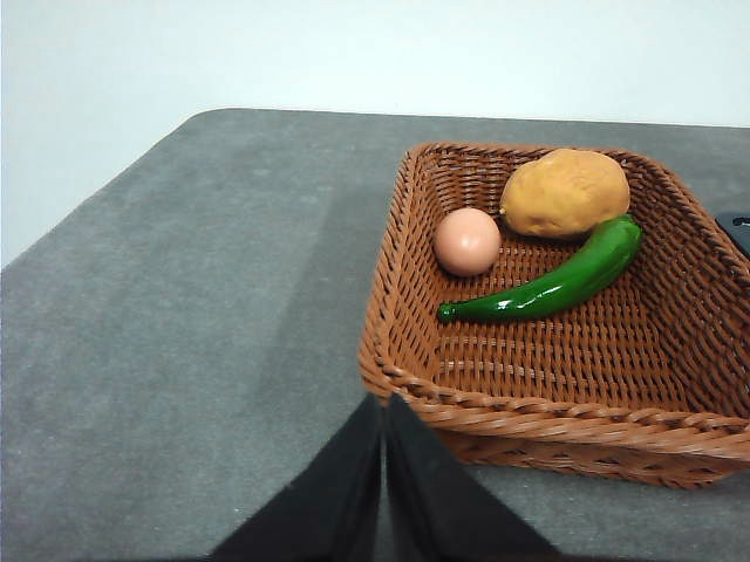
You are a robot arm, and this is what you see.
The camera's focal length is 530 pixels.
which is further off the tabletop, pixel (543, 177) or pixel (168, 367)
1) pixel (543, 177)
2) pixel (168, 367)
1) pixel (543, 177)
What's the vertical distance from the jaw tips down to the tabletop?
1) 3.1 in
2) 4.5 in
2) 4.5 in
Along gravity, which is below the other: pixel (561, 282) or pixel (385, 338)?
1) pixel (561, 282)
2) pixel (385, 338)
1) pixel (561, 282)
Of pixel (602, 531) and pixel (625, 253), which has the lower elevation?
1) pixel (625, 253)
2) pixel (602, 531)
2) pixel (602, 531)
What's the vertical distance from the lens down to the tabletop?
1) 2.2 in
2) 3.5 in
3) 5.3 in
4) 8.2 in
4) 8.2 in
